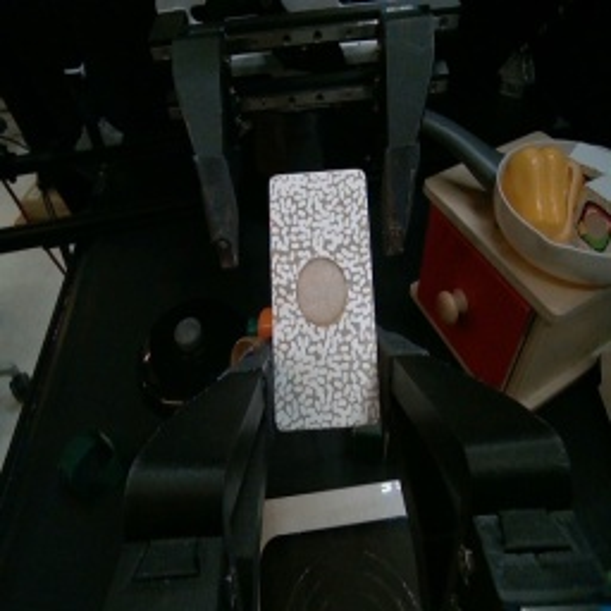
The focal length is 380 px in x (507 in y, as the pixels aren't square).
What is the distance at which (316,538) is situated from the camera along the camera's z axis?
0.909 ft

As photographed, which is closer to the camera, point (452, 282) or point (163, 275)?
point (452, 282)

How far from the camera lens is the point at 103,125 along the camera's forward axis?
0.698 m

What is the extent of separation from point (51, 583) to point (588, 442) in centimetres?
47.0

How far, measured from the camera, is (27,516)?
12.39 inches

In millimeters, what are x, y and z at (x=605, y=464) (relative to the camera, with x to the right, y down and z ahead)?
(272, 107, 337)

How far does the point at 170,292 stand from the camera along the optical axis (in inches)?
18.85

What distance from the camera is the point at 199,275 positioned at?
500 millimetres

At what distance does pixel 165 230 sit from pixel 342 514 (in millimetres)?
424

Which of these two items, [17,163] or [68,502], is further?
[17,163]

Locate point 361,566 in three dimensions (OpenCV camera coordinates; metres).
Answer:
(0.040, 0.139, 0.265)

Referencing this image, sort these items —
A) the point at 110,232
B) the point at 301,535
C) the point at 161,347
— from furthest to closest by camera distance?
the point at 110,232 > the point at 161,347 > the point at 301,535

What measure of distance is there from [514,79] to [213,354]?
735 millimetres

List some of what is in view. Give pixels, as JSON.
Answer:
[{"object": "white speckled box", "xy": [323, 299]}]

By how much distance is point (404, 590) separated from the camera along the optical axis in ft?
0.839

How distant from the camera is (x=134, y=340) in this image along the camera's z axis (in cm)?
42.9

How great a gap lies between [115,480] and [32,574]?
0.237ft

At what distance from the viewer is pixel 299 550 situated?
27.4cm
